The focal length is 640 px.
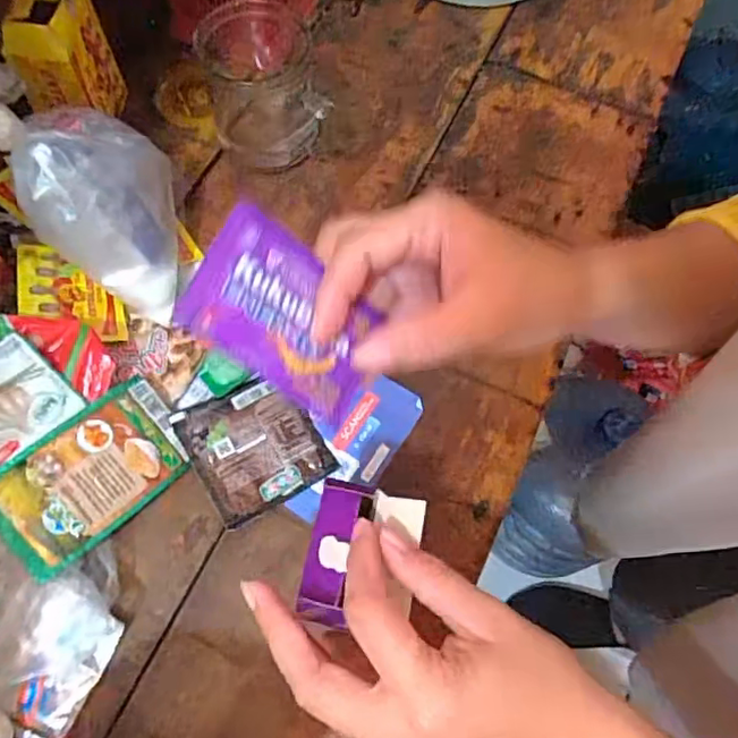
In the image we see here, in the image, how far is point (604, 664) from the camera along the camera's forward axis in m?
1.089

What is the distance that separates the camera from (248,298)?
0.745ft

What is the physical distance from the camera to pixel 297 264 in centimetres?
24.3

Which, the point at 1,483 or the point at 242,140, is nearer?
the point at 1,483

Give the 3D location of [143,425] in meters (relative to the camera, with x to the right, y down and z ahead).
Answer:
(-0.130, 0.032, 0.370)

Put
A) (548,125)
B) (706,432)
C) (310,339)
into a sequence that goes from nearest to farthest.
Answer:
1. (310,339)
2. (706,432)
3. (548,125)

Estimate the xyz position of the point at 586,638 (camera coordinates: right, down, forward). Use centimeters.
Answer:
(38.0, 46.9, 111.8)

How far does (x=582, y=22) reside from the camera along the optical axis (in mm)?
527

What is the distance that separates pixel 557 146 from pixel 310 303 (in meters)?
0.318

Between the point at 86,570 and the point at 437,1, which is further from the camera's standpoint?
the point at 437,1

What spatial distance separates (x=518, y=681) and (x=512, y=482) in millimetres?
159

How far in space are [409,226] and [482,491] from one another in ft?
0.617

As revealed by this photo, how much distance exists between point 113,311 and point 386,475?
196 mm

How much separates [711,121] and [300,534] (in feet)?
3.716

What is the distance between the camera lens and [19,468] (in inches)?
13.28

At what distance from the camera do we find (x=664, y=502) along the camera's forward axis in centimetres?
37.7

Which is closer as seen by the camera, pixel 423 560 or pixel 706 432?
pixel 423 560

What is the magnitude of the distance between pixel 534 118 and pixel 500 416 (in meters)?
0.247

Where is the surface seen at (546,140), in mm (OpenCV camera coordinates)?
(135, -174, 479)

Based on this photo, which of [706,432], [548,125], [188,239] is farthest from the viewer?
[548,125]

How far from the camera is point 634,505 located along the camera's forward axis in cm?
40.5

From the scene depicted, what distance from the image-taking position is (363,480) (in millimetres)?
376

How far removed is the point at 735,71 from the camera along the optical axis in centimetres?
106.1
